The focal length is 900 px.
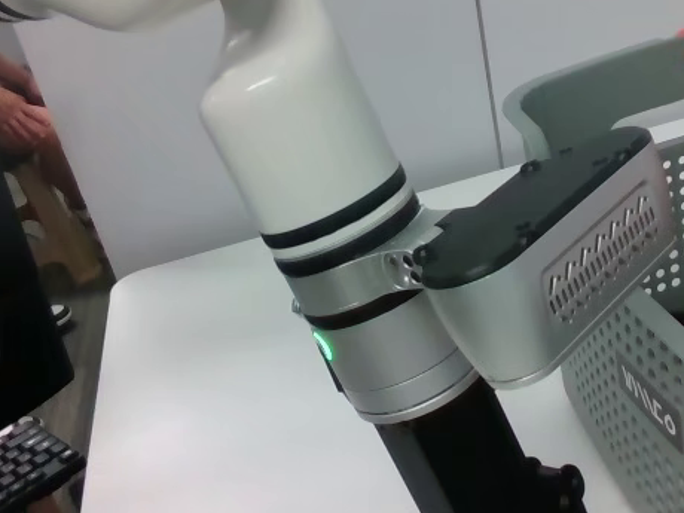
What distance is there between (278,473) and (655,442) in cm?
24.7

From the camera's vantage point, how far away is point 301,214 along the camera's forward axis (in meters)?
0.308

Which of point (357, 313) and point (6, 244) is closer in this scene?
point (357, 313)

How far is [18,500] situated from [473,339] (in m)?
0.741

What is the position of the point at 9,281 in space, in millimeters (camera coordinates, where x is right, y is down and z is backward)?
(-297, 23, -831)

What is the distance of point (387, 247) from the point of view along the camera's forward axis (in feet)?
1.012

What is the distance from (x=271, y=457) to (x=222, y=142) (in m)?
0.307

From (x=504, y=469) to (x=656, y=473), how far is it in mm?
96

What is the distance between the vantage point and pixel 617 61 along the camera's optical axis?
0.498 m

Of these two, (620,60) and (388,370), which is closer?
(388,370)

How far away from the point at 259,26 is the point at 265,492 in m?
0.325

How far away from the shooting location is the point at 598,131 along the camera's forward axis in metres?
0.513

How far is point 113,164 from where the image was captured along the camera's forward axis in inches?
32.65

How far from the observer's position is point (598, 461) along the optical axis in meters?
0.495

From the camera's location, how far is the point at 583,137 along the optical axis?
511mm

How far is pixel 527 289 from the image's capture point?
0.271 meters

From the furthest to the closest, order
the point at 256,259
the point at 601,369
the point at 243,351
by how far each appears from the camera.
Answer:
the point at 256,259 → the point at 243,351 → the point at 601,369

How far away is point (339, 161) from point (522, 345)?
8.8 centimetres

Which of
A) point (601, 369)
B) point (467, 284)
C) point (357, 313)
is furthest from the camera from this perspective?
point (601, 369)

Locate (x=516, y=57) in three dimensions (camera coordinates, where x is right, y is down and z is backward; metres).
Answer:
(0.164, -0.187, -0.837)

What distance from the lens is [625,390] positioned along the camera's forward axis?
40.8 centimetres

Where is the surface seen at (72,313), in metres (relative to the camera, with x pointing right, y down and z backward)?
(-0.708, 0.148, -2.429)

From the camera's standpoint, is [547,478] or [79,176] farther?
[79,176]
